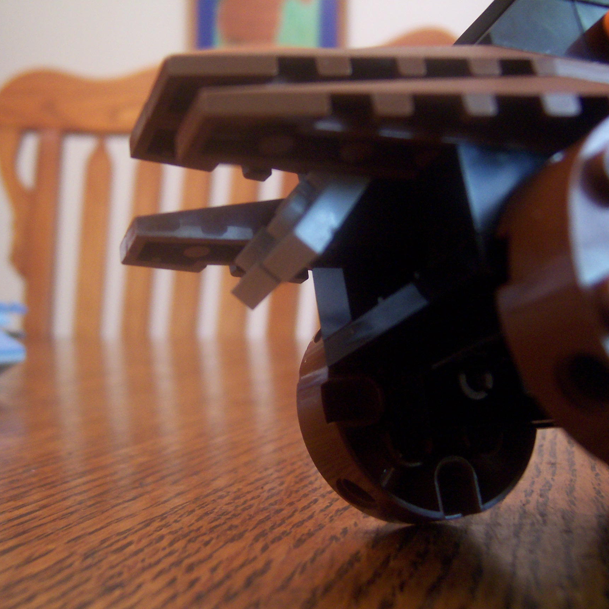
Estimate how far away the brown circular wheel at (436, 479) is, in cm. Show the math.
Edges: (299, 371), (525, 469)
True size ~ 3.4 cm
Apparent size = sqrt((525 - 299)**2 + (469 - 371)**2) = 246 px
Focal length ~ 770 px
Distance from the camera = focal length * true size / apparent size = 770 * 3.4 / 246 = 10.6 cm
